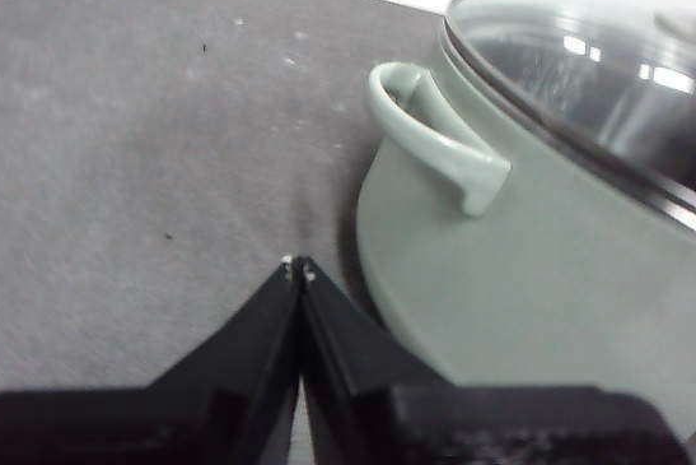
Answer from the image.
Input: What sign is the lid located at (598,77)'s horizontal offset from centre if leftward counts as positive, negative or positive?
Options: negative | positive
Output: negative
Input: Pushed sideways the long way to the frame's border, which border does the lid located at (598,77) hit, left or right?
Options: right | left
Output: left
